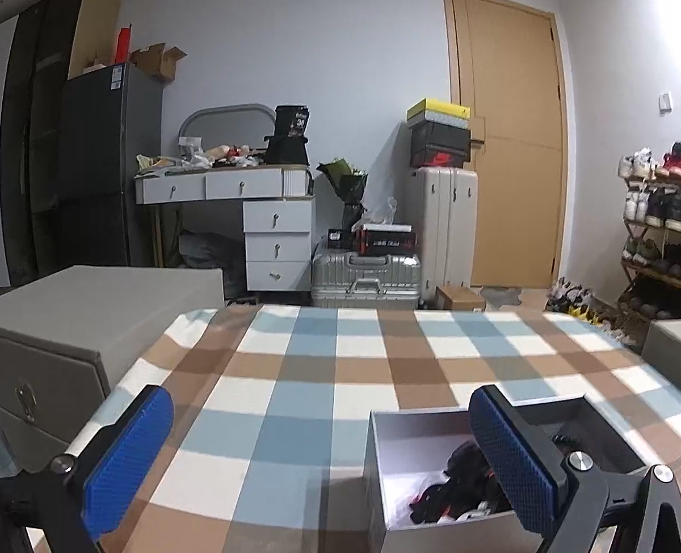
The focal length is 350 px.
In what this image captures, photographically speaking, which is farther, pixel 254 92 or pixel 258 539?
pixel 254 92

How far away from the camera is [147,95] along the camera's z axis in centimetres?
167.8

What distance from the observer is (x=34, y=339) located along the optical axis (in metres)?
0.31

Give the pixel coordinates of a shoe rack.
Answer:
(678, 238)

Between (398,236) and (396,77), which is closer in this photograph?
(398,236)

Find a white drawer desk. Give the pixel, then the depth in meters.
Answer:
[275, 238], 1.692 meters

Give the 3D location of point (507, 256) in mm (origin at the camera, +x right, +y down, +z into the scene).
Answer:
(1141, -147, 2194)

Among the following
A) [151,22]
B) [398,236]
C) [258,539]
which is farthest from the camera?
[151,22]

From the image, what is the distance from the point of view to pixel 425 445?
0.728 ft

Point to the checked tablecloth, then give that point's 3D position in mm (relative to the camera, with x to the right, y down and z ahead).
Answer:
(298, 402), at (-40, 123, 324)

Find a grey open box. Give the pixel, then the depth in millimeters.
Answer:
(434, 544), 129 millimeters

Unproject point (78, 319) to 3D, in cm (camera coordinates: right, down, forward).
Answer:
(-35.3, 5.4, 37.2)

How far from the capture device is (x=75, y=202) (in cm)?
158.3

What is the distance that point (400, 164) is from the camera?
80.34 inches

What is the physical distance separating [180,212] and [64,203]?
776 millimetres

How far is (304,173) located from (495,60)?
1545 millimetres

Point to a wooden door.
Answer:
(513, 147)

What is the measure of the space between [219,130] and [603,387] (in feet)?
7.02

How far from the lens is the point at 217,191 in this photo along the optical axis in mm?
1599

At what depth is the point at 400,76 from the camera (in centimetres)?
188.8

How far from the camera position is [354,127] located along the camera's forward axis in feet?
6.47

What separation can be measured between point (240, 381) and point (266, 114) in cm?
189.0
